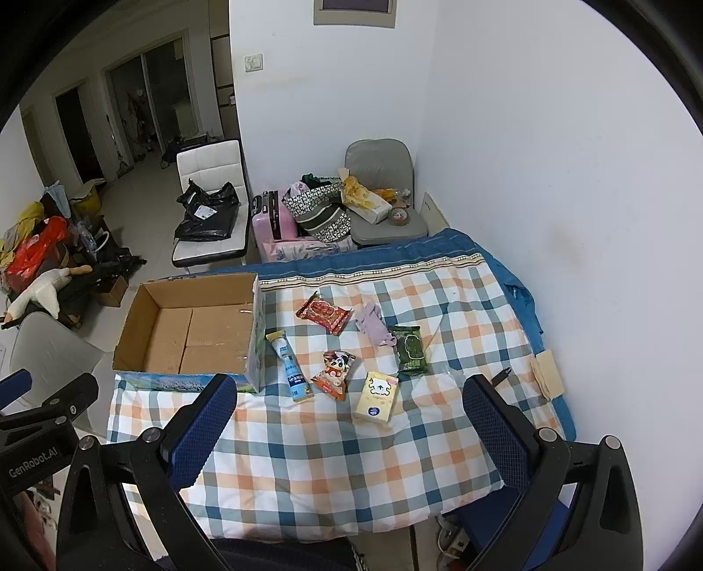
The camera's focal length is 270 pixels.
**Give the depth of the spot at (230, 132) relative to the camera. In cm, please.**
Roughly 331.6 cm.

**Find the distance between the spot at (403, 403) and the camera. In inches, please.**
About 21.4 in from the camera.

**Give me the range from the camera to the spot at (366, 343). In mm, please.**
628 mm, roughly.

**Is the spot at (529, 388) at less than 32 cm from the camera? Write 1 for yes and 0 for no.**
0

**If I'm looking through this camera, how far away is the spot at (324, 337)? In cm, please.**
It's roughly 63.3 cm from the lens.

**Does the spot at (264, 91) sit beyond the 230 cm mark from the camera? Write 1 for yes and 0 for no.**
0

